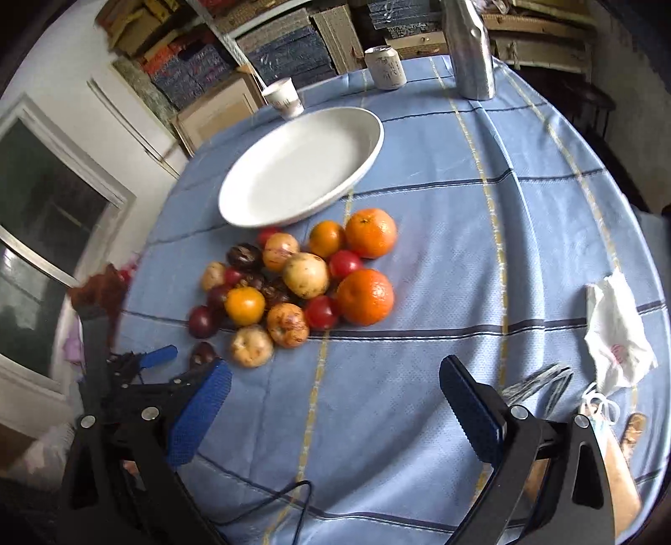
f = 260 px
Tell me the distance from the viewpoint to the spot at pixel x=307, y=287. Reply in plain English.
From where the picture was taken, the spot at pixel x=307, y=287 is about 22.5 cm away.
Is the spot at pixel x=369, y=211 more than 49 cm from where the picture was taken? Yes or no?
no
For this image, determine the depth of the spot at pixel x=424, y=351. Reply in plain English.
In this image, the depth of the spot at pixel x=424, y=351 is roughly 19.2 cm.
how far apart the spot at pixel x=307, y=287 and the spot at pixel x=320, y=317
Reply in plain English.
The actual distance between the spot at pixel x=307, y=287 and the spot at pixel x=320, y=317 is close to 2.9 cm.
